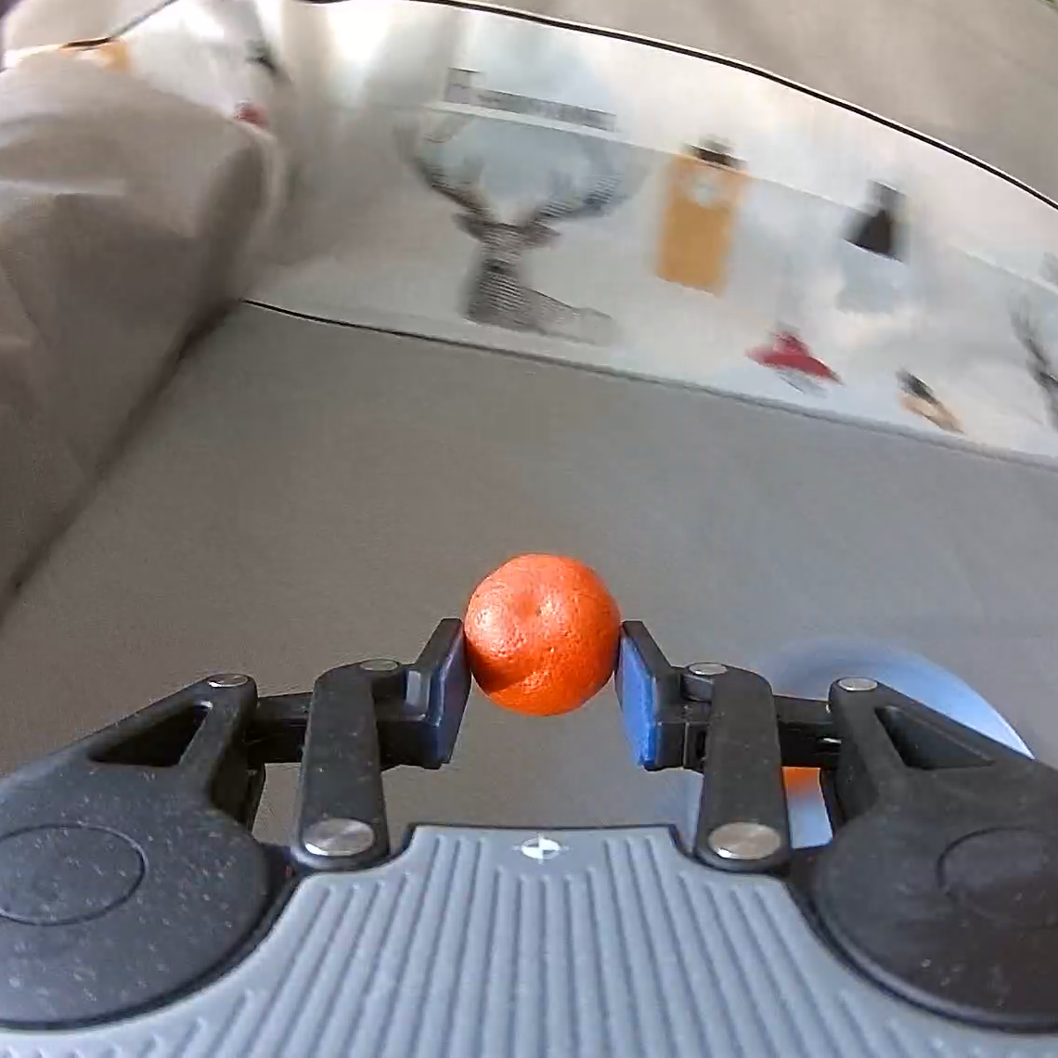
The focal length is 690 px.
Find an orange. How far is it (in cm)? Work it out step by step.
Position in the image: (542, 624)
Edges: (531, 713), (549, 555)
Apparent span = sqrt((549 - 531)^2 + (713 - 555)^2) = 159 px
Actual span ≈ 3.2 cm
Depth = focal length * actual span / apparent span = 690 * 3.2 / 159 = 13.9 cm
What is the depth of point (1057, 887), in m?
0.04
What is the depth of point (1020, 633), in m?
0.37
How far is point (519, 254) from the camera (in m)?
0.54
